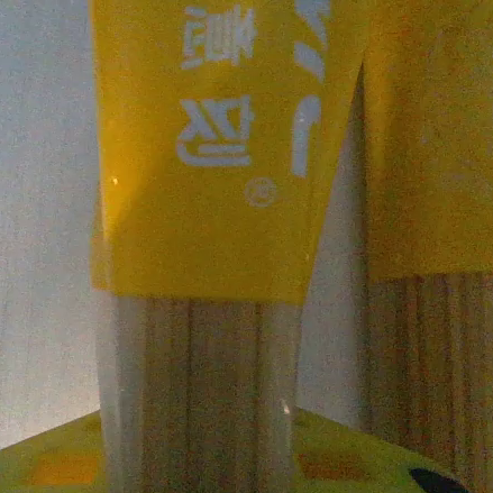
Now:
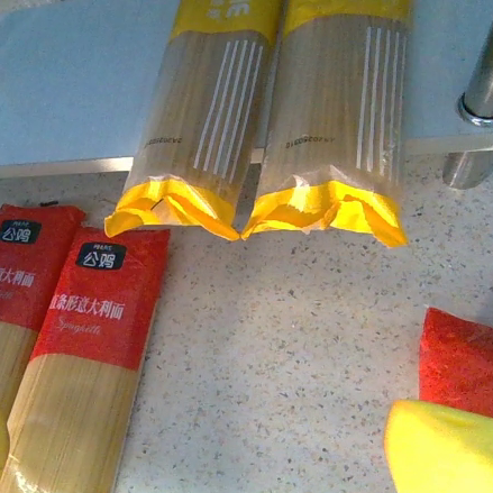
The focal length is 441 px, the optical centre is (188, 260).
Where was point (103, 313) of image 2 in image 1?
out of view
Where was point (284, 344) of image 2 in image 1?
out of view
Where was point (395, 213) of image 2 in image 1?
out of view
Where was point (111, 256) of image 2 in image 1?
out of view
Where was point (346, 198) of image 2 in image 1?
out of view
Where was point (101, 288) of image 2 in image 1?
out of view
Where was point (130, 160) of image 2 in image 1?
out of view
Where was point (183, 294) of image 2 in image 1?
out of view
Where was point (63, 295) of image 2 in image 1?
out of view
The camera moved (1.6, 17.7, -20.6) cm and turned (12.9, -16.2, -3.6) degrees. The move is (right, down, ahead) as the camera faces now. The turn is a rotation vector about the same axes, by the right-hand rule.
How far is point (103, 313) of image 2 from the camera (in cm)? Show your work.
In image 1: out of view, so can't triangulate
Depth: about 30.0 cm
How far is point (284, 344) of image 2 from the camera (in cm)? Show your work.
In image 1: out of view, so can't triangulate
Depth: about 28.6 cm
